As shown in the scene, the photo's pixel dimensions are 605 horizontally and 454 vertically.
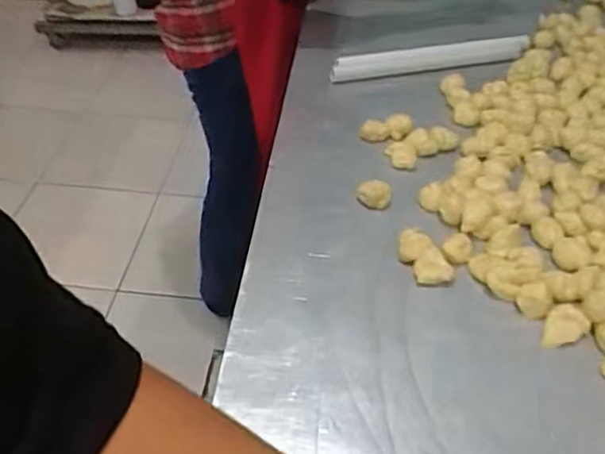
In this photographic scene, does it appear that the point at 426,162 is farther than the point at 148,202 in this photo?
No

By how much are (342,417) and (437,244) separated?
0.19m

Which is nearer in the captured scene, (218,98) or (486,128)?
(486,128)

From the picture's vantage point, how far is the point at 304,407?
0.45 metres

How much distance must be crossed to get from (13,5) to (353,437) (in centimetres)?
258.7

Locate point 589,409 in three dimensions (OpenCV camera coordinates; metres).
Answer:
(0.217, 0.138, 0.457)

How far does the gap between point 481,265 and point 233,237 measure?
0.83m

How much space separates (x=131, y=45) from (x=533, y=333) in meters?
2.19

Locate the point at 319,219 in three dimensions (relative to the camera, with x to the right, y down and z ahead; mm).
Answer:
(17, -7, 598)

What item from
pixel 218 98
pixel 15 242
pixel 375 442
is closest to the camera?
pixel 15 242

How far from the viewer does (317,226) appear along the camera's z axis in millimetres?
592

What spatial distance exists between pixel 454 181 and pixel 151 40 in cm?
196.2

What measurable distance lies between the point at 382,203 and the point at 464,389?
0.684 feet

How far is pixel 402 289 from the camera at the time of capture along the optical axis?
53.5 cm

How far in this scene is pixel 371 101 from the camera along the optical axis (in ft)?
2.52

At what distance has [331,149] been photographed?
2.231 ft

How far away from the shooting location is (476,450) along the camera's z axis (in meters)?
0.43

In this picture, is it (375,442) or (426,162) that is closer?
(375,442)

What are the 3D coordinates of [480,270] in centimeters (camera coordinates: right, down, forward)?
(16.2, 3.9, 54.8)

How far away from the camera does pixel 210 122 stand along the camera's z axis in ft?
3.73

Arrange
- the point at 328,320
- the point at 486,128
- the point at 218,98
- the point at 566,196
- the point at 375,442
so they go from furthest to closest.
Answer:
the point at 218,98 > the point at 486,128 > the point at 566,196 > the point at 328,320 > the point at 375,442

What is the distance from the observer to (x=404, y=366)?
47.6 centimetres

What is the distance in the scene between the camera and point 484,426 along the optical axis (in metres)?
0.45
